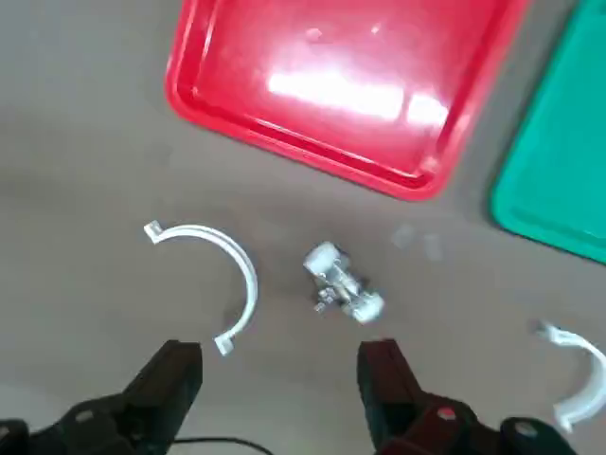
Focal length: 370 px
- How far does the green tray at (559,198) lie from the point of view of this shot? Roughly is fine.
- approximately 427 mm
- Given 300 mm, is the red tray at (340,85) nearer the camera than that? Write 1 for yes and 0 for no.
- 0
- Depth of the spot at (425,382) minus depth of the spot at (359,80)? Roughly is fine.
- approximately 85 mm
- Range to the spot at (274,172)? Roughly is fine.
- approximately 445 mm
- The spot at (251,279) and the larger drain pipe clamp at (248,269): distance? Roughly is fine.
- approximately 13 mm
